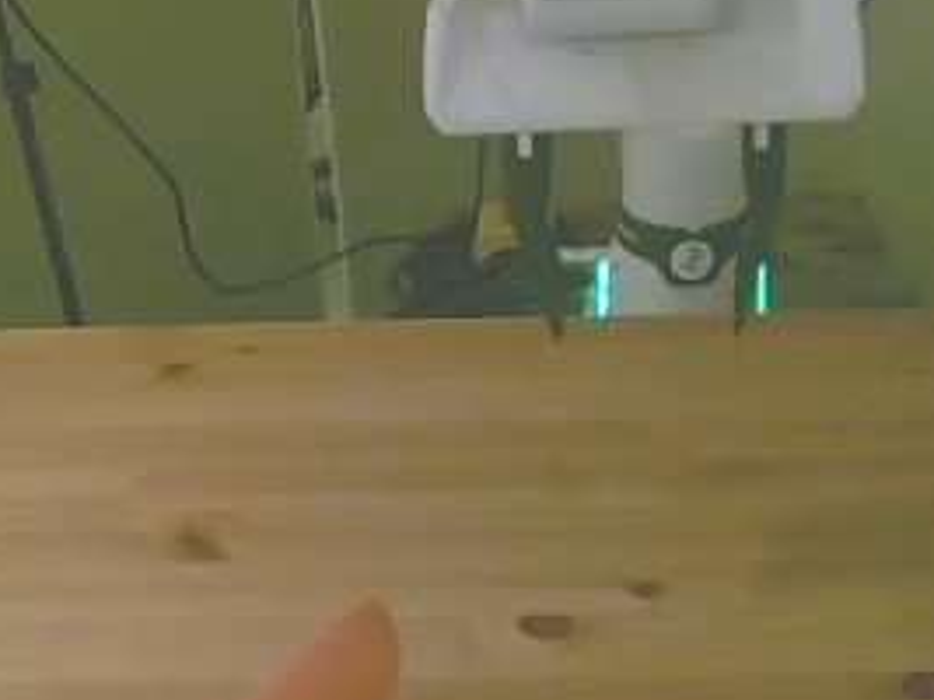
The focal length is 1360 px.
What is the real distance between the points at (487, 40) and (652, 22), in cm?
7.5
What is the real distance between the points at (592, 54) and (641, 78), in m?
0.025
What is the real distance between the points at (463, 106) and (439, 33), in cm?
3.5
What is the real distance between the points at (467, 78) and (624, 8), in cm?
7.8
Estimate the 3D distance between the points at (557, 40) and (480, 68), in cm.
3.8
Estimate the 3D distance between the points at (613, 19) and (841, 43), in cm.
10.0
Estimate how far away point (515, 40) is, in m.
0.621
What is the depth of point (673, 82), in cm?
61.0
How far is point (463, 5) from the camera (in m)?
0.619
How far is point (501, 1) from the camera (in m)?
0.620
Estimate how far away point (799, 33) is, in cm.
59.2
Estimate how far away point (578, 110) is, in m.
0.623
